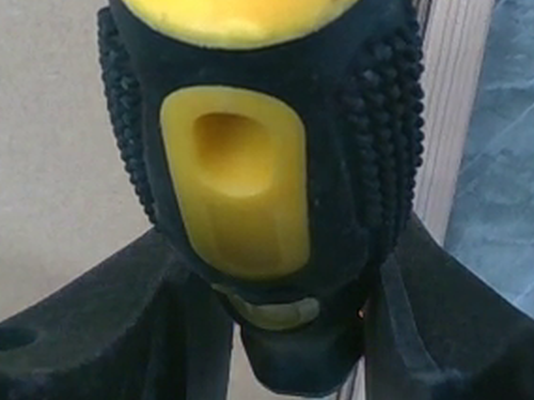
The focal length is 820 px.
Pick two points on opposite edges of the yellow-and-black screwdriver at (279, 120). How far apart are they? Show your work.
Actual size ~ 2.9 cm
Edge pixels: (113, 126), (421, 116)
Apparent size = sqrt((421 - 113)**2 + (126 - 116)**2) = 308 px
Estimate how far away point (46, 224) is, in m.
0.213
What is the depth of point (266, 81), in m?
0.066
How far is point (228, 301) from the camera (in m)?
0.099
